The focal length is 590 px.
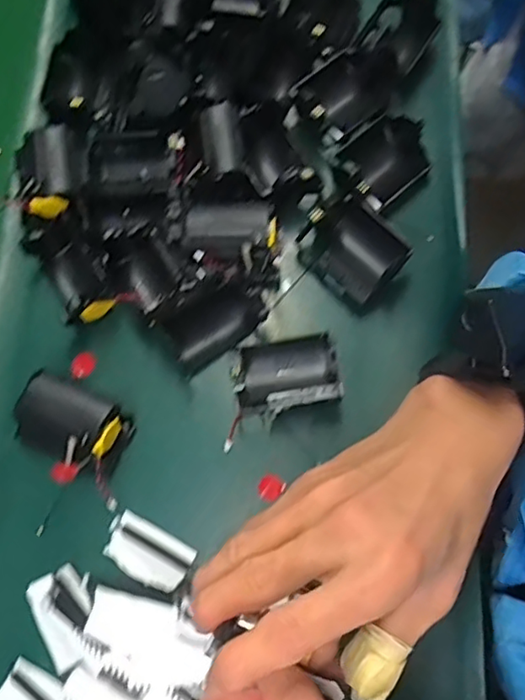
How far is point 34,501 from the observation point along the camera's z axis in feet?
1.299

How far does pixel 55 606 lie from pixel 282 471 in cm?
16.9

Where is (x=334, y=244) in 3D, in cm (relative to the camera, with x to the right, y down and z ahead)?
(5.4, -7.8, 43.7)

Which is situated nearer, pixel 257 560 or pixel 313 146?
pixel 257 560

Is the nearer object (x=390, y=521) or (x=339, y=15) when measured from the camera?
(x=390, y=521)

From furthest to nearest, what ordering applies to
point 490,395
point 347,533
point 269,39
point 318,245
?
point 269,39, point 318,245, point 490,395, point 347,533

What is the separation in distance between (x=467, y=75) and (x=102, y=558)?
2.508 ft

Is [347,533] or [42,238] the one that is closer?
[347,533]

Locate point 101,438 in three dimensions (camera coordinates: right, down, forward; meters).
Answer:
(-0.103, 0.057, 0.376)

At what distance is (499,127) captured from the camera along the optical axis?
2.652 feet

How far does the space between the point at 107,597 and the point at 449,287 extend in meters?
0.321

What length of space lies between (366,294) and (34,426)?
0.250m

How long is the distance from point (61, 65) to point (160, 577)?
41.4 centimetres

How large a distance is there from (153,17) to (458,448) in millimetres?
423

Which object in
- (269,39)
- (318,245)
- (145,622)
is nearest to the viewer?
(145,622)

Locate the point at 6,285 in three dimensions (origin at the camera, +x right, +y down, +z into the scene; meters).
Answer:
(-0.184, -0.046, 0.423)

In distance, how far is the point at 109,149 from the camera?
477 mm

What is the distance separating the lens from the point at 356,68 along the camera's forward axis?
48.9cm

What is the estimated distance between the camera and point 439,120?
19.53 inches

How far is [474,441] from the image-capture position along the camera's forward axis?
0.908 feet

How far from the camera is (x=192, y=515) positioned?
39.7cm

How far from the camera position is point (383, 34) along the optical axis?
1.644 ft

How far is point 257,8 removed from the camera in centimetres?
46.7
